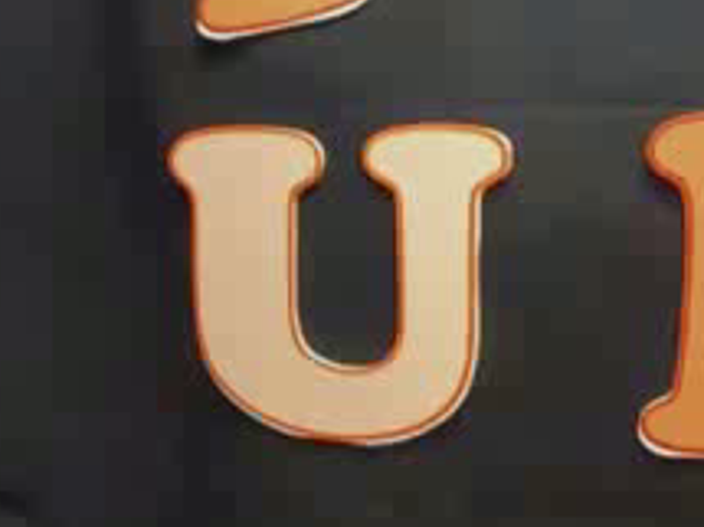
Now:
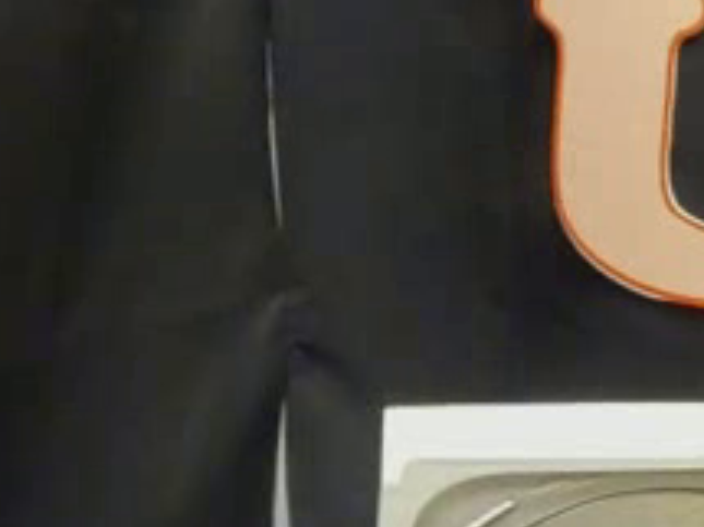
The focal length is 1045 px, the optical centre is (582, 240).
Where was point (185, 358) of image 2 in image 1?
out of view
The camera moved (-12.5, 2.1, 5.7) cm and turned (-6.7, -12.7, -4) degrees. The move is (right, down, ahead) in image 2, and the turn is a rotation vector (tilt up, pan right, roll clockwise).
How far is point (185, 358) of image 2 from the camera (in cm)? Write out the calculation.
In image 1: out of view, so can't triangulate
Depth ≈ 88.8 cm
